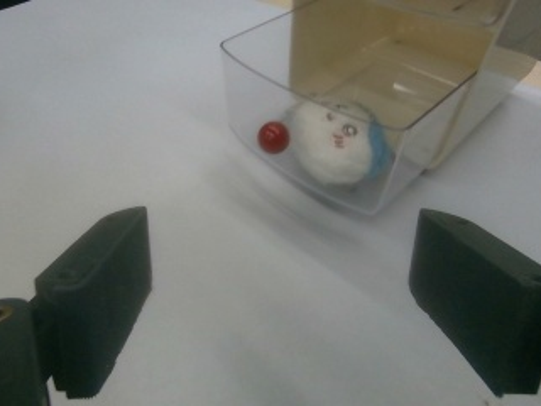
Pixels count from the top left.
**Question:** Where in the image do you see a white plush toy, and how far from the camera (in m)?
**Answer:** x=330, y=144, 0.197 m

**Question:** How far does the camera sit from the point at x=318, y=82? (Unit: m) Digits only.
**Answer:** 0.299

